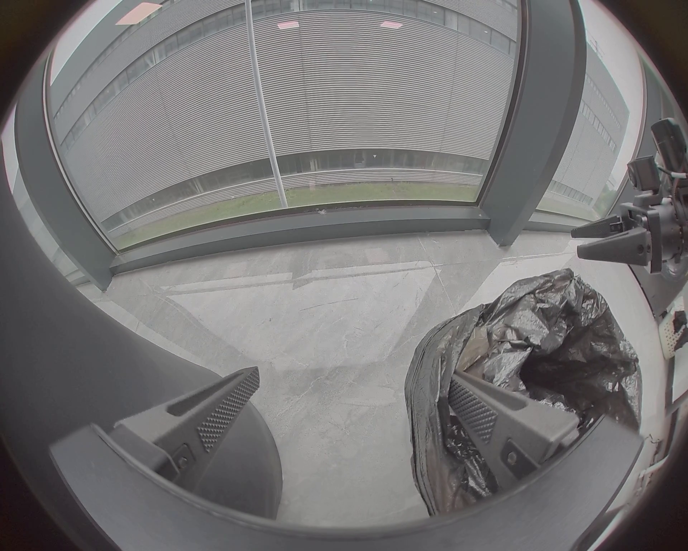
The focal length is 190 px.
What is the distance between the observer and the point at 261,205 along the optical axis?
18.76 inches

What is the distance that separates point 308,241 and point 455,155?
0.478 m

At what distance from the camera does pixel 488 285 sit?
0.389 metres

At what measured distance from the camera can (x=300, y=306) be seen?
0.374 m

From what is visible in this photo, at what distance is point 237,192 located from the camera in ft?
1.427

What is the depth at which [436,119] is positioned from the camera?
0.337m

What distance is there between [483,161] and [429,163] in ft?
0.625

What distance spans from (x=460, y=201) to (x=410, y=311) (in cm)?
43.4

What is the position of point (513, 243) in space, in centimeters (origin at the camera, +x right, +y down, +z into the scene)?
(56.8, -11.3, 48.2)

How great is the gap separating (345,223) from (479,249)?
1.297 feet

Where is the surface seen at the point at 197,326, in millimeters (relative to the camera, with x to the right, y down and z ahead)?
(-328, 111, 342)

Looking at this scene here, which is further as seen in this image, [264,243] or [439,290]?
[264,243]

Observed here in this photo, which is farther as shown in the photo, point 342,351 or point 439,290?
point 439,290

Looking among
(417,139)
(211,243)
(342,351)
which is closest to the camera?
(342,351)

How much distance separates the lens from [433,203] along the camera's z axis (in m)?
0.517

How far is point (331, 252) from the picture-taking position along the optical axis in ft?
1.521

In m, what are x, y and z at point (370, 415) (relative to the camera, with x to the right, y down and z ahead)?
(0.041, 0.216, 0.246)

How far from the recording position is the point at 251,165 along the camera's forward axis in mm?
389

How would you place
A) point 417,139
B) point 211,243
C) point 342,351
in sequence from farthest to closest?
point 211,243
point 417,139
point 342,351

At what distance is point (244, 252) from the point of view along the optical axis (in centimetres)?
47.6

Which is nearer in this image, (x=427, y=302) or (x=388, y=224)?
(x=427, y=302)

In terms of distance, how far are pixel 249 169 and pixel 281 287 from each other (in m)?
0.308

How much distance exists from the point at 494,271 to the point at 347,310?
1.342ft
